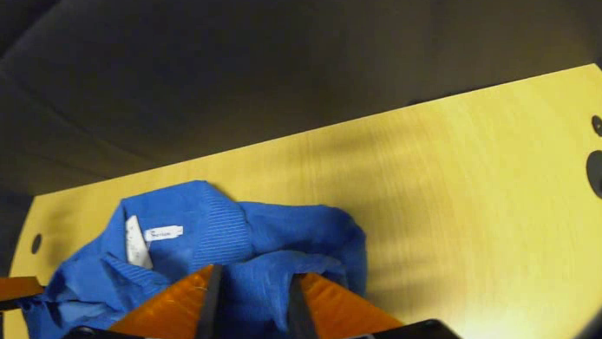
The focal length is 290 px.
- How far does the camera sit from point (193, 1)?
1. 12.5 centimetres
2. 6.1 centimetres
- 1. 12.5 centimetres
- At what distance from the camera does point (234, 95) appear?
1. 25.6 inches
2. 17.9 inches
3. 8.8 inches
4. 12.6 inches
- 3. 8.8 inches
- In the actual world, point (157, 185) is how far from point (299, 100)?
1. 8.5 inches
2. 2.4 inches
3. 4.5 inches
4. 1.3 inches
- 1. 8.5 inches
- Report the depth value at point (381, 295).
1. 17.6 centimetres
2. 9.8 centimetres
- 1. 17.6 centimetres
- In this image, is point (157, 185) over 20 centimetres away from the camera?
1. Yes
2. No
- 1. Yes
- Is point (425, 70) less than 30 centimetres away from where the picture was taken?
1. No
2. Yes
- 2. Yes
